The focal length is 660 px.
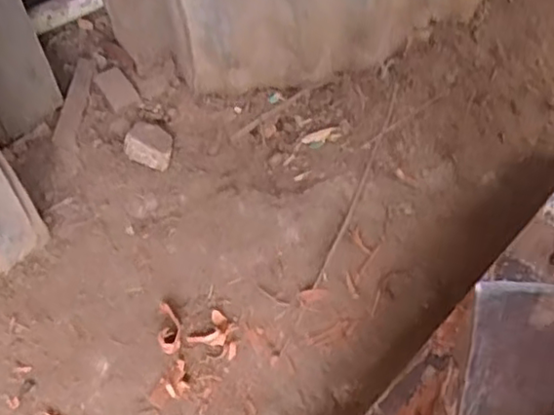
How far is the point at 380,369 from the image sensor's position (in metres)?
0.571

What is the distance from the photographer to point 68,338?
1.913 feet

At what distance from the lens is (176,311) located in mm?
593

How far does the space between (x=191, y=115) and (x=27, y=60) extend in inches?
7.06

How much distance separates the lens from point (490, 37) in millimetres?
781

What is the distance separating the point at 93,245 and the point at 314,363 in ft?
0.790

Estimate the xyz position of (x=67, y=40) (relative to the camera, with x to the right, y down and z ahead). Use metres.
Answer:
(-0.242, -0.193, 0.767)

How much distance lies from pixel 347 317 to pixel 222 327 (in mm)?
110

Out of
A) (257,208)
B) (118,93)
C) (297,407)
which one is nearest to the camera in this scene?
(297,407)

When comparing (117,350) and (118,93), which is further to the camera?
(118,93)

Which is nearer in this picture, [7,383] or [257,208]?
[7,383]

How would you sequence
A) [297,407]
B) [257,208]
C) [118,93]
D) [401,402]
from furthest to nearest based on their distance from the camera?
[118,93] > [257,208] > [297,407] > [401,402]

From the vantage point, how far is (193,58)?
704 mm

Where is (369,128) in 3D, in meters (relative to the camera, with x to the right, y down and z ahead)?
(0.101, -0.087, 0.728)

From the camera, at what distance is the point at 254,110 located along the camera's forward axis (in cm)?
74.7

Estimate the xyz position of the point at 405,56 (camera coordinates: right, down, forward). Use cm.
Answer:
(15.2, -17.9, 78.5)

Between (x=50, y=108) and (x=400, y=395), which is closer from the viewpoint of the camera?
(x=400, y=395)

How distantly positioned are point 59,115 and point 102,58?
92 millimetres

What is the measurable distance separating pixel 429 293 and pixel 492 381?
0.909ft

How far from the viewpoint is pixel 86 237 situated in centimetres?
64.2

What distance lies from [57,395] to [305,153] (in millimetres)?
340

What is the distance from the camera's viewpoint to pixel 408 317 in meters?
0.595

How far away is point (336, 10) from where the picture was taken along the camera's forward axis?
70.0 centimetres
